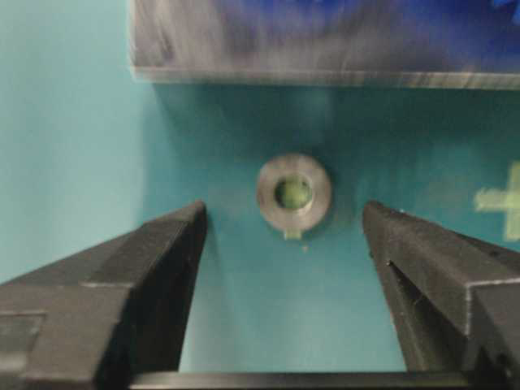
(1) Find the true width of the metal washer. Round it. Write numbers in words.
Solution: Two centimetres.
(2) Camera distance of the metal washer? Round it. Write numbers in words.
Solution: Seventeen centimetres.
